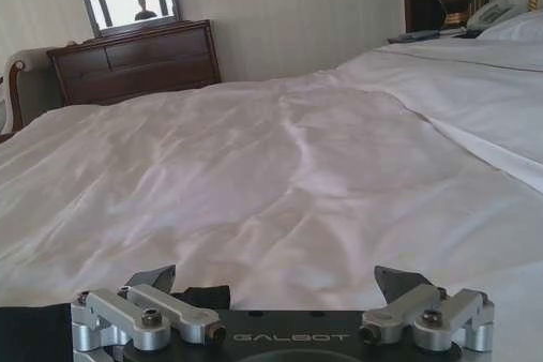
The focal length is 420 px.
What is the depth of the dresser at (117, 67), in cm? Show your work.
True size ≈ 113.8 cm
Endpoints: (57, 79), (214, 50)
Apparent size = √((214 − 57)² + (79 − 50)²) = 160 px
Depth = focal length × true size / apparent size = 420 × 113.8 / 160 = 298.7 cm
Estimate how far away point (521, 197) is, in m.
0.435
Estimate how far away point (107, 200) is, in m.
0.656
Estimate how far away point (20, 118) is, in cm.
281.2
